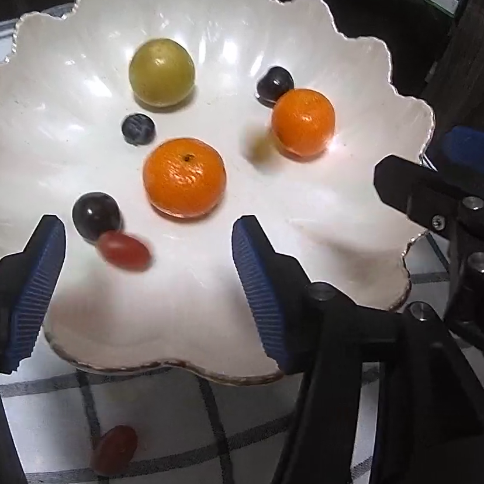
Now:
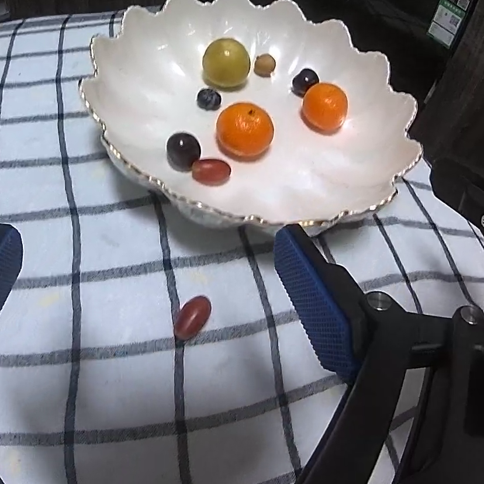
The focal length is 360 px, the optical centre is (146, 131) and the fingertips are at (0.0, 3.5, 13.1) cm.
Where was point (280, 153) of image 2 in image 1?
[241, 199]
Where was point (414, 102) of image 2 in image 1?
[431, 111]
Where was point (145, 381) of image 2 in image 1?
out of view
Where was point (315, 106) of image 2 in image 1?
[289, 126]
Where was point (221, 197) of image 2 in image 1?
[146, 291]
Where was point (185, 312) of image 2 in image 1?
[107, 444]
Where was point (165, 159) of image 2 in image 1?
[73, 229]
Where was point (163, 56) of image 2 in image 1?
[78, 73]
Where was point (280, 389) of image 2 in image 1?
out of view
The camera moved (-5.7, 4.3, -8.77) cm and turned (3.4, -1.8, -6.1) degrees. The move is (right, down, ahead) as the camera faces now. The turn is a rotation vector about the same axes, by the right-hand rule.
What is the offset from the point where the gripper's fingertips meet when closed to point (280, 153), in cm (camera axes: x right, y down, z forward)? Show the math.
In image 1: (241, 199)
Lens distortion: small
Without the rotation = (241, 199) rotated by (-3.4, 1.8, 6.1) degrees = (245, 233)
Disparity in y = 233 - 153 = 80 px
Pixels from centre = 233 - 131 = 102 px
Depth = (focal length × move down - pixels from centre × move ahead) / disparity = (360 × 4.3 - 102 × (-8.77)) / 80 = (1548 - (-894.54)) / 80 = 2442.54 / 80 = 30.5 cm
Right of the camera ≈ 12.0 cm
Down from the camera ≈ 2.0 cm
Offset = (right, down, depth) - fingertips = (12.0, 2.0, 30.5) - (0.0, 3.5, 13.1) = (12.0, -1.5, 17.4) cm
Between the fingers? no
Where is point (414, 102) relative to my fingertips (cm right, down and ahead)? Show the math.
In image 1: (431, 111)
Lens distortion: too large to triangulate
Depth ≈ 24.9 cm
Right of the camera ≈ 23.4 cm
Down from the camera ≈ -2.5 cm
Offset = (right, down, depth) - fingertips = (23.4, -2.5, 24.9) - (0.0, 3.5, 13.1) = (23.4, -6.0, 11.8) cm
Between the fingers? no
